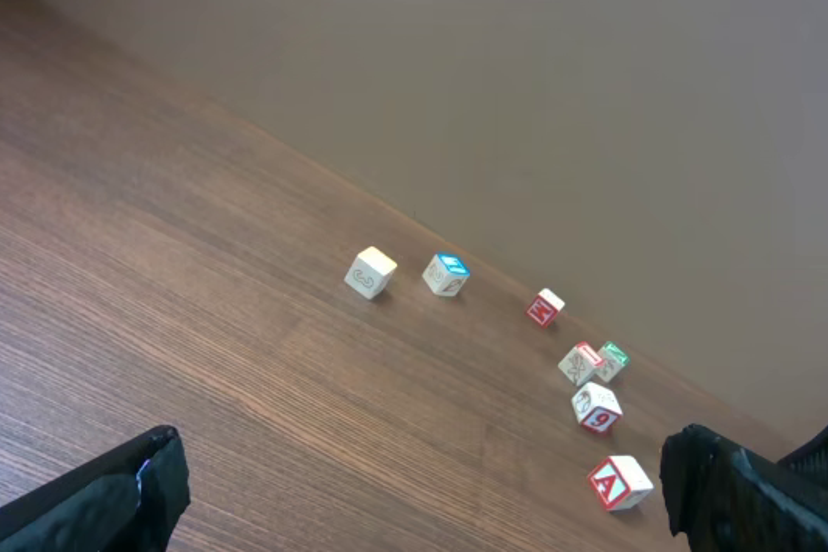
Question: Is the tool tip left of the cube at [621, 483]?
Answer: yes

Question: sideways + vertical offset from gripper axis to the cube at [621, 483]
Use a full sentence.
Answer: To center the cube at [621, 483] on the tool axis, the gripper moves 14.1 cm to the right and 23.6 cm down.

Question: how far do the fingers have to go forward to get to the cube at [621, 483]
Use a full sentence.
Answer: Ignoring sideways offset, the cube at [621, 483] is ahead of the fingertips along the tool axis by 20.0 cm.

